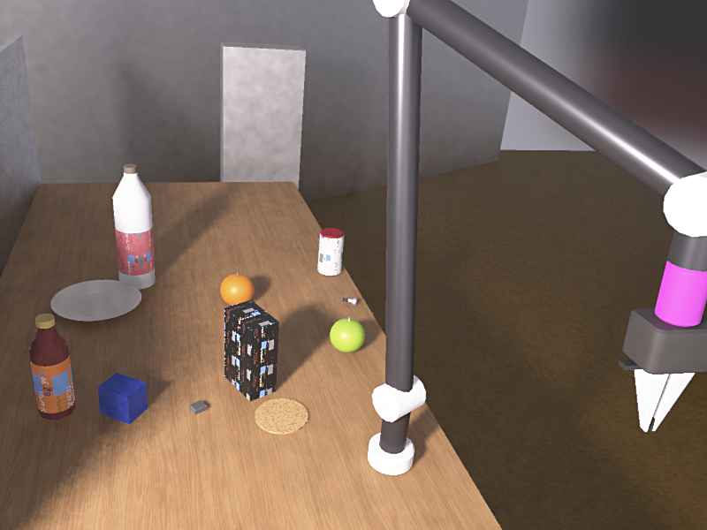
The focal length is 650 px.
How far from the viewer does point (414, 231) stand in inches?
38.72

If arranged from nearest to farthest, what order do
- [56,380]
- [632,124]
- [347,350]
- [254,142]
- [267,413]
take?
1. [632,124]
2. [56,380]
3. [267,413]
4. [347,350]
5. [254,142]

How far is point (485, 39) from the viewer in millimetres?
793

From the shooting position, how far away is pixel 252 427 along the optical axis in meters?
1.203

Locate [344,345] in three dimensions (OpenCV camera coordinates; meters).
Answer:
(-0.020, 0.179, 1.424)

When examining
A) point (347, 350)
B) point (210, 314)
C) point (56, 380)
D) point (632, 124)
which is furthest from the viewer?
point (210, 314)

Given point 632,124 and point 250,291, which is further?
point 250,291

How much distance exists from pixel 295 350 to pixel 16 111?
46.20 inches

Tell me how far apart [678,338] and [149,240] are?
1.262 m

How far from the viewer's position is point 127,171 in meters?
1.530

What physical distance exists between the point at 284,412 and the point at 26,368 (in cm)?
53.6

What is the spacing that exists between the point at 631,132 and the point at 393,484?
2.299ft

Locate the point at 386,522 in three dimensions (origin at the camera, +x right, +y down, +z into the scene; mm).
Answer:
(53, 411, 1029)

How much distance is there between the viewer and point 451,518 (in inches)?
41.24

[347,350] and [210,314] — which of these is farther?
[210,314]

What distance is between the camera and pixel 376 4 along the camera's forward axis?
885mm

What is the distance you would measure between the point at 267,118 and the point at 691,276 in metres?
2.350

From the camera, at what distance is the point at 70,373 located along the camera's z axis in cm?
117.0

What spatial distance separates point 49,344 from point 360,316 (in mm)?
733

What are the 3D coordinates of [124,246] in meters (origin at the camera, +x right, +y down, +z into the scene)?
(-0.563, -0.047, 1.584)

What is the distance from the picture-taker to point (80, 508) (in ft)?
3.286

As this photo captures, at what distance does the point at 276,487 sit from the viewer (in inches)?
42.37

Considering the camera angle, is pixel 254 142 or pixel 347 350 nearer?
pixel 347 350
